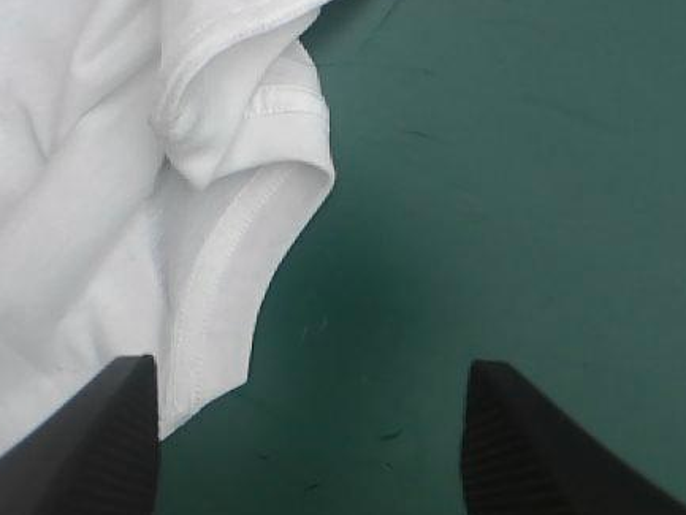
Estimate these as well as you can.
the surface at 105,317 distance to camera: 10 inches
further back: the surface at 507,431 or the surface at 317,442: the surface at 317,442
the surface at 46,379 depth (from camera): 11 inches
